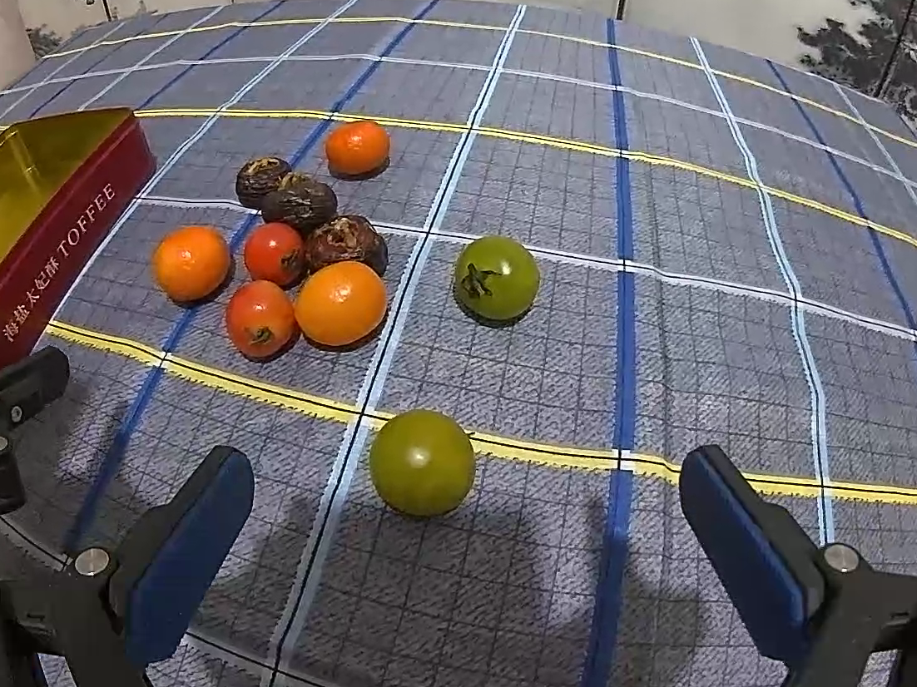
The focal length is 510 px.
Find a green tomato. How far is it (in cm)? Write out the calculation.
Position in the image: (496, 276)
Edge pixels: (455, 264), (537, 292)
Span in the image = sqrt((537 - 455)**2 + (292 - 264)**2) = 87 px
Real span ~ 3.7 cm
Depth = focal length * real span / span in the image = 510 * 3.7 / 87 = 21.7 cm
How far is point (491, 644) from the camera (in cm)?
14.4
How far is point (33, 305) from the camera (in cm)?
20.9
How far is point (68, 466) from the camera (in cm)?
17.1
